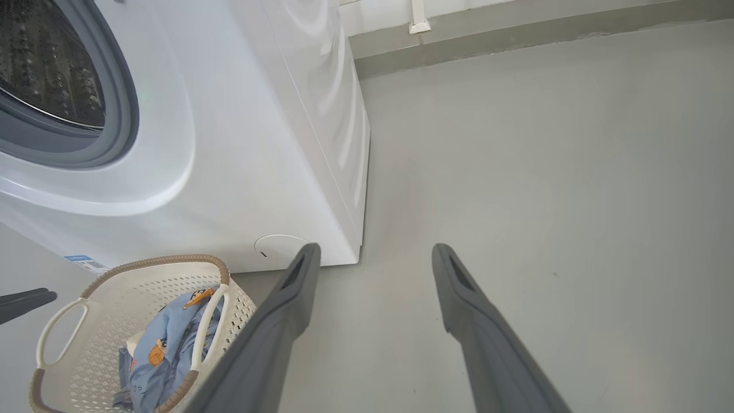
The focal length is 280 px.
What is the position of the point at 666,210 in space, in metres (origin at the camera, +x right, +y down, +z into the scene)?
(0.466, 0.008, 0.416)

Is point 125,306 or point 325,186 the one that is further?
point 125,306

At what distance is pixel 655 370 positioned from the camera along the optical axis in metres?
0.301

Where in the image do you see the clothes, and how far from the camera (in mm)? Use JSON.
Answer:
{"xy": [167, 343], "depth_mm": 383}

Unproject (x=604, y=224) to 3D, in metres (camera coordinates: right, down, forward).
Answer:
(0.372, 0.030, 0.429)

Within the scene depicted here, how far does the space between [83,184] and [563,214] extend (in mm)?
728

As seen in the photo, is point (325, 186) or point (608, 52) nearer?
point (325, 186)

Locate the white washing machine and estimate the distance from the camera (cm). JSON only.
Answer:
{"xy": [240, 160], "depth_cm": 30.9}

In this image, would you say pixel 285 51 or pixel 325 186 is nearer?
pixel 285 51

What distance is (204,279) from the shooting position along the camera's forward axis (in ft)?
1.489

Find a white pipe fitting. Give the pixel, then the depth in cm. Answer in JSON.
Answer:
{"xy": [418, 22], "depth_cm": 93.0}

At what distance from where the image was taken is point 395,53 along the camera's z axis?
3.040 feet

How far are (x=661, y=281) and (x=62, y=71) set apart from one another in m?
0.771

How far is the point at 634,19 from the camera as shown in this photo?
78.6 cm

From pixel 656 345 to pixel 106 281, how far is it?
2.555 ft

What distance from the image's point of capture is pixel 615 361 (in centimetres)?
31.7

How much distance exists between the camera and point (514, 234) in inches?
18.07

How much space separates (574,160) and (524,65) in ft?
1.384

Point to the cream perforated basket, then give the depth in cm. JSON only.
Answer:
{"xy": [104, 303], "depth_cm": 44.5}

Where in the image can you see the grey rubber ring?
(124,115)

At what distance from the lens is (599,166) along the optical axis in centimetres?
50.4

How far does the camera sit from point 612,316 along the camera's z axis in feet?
1.140
